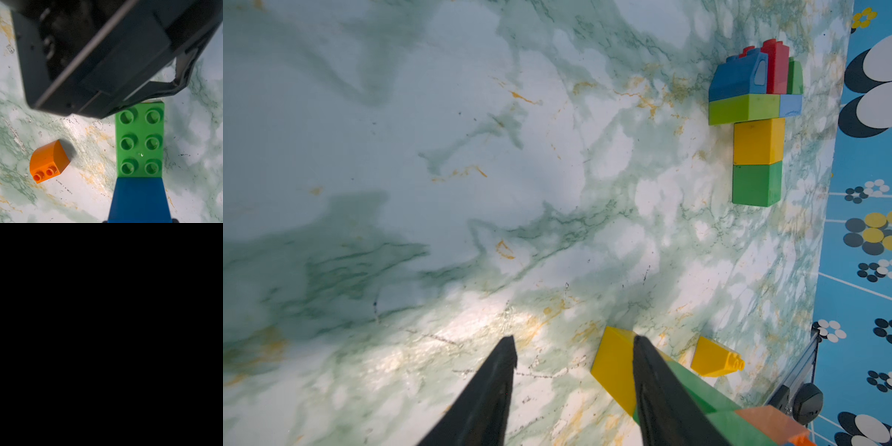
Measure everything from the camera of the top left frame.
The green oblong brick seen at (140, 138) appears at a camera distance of 4.4 inches.
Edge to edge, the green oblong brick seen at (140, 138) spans 1.2 inches.
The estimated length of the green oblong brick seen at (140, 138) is 1.8 inches.
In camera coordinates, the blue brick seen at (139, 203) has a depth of 3.7 inches.
